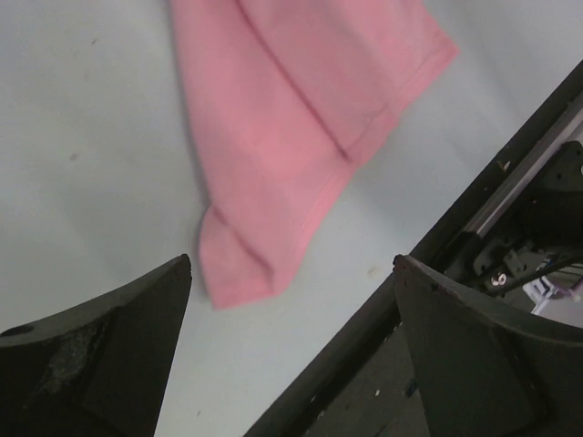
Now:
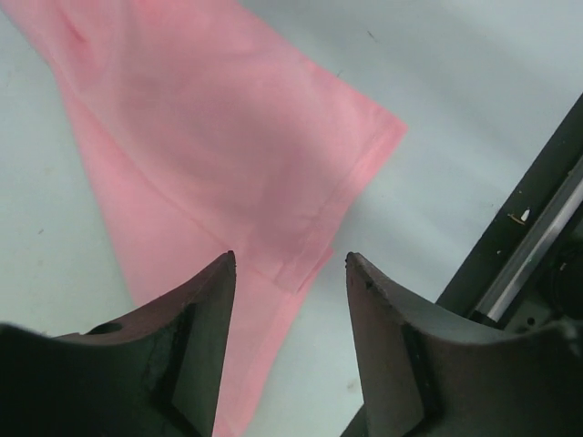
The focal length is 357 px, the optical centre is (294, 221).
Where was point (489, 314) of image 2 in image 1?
[477, 232]
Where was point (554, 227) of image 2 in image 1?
[527, 175]
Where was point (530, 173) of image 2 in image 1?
[519, 132]
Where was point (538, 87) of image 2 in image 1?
[539, 68]
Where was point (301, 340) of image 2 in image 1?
[336, 221]
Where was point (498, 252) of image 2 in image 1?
[485, 189]
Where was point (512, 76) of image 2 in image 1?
[526, 53]
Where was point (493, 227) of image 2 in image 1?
[488, 166]
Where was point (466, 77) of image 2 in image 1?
[499, 40]
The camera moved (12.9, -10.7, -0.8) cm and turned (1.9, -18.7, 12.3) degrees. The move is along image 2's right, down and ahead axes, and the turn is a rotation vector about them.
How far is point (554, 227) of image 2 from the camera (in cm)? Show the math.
Same point in image 1: (527, 175)
Lens distortion: small
Without the rotation = (527, 175) rotated by (-1.9, 18.7, -12.3) degrees = (722, 93)
Parallax in x = 722 − 554 = 168 px
Pixels from centre = 722 − 294 = 428 px
Depth = (focal length × move right − pixels from centre × move ahead) / parallax = (357 × 12.9 − 428 × (-0.8)) / 168 = (4605.3 − (-342.4)) / 168 = 4947.7 / 168 = 29.5 cm
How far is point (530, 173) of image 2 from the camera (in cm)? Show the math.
Same point in image 1: (519, 132)
Lens distortion: small
Without the rotation = (519, 132) rotated by (-1.9, 18.7, -12.3) degrees = (692, 43)
Parallax in x = 692 − 530 = 162 px
Pixels from centre = 692 − 294 = 398 px
Depth = (focal length × move right − pixels from centre × move ahead) / parallax = (357 × 12.9 − 398 × (-0.8)) / 162 = (4605.3 − (-318.4)) / 162 = 4923.7 / 162 = 30.4 cm
